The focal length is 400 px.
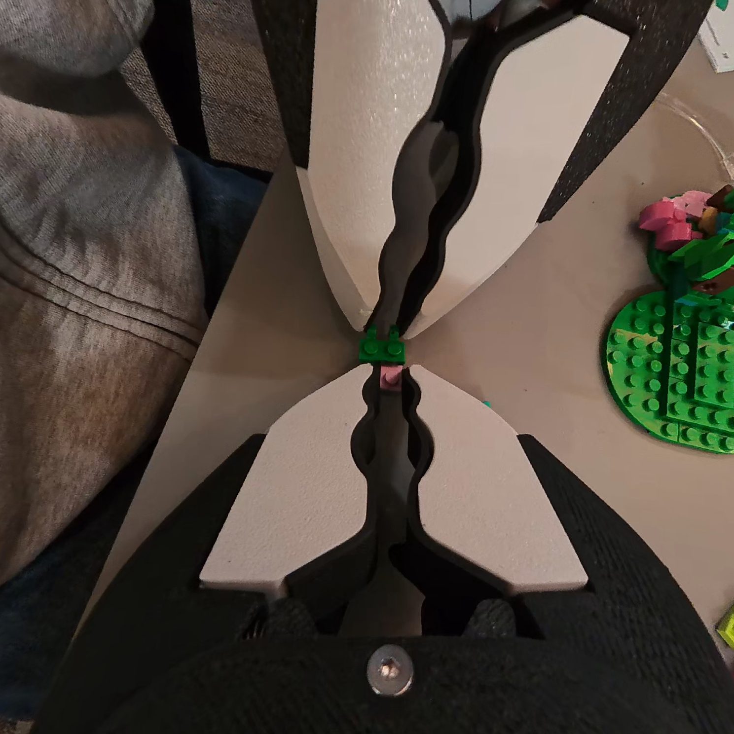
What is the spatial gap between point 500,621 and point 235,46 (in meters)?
1.385

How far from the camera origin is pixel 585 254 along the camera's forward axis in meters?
0.167

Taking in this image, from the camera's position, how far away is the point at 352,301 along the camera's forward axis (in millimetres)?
126

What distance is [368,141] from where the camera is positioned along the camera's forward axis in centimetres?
9.6

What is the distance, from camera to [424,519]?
2.83 inches

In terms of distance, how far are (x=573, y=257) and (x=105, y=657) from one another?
0.617 feet

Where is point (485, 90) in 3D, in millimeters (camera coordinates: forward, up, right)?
(90, 60, 27)

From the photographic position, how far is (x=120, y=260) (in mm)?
191

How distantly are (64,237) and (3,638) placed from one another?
0.221 metres

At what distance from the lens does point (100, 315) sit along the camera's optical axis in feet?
0.606

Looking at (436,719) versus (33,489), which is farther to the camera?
(33,489)

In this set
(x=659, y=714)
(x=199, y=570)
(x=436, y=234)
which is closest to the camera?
(x=659, y=714)

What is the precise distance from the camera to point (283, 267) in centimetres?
16.0

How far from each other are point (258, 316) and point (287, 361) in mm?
21

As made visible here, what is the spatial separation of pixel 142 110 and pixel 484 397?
215mm

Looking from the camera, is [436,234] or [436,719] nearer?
[436,719]

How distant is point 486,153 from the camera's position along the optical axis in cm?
9.8

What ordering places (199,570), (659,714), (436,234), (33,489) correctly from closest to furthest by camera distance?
(659,714) → (199,570) → (436,234) → (33,489)

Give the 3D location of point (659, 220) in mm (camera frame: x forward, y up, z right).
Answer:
(159, 60, 120)

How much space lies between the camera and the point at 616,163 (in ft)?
0.589

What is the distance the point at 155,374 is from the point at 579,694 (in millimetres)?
201

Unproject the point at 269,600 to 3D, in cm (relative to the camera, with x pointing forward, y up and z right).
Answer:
(6.1, -3.7, -1.5)
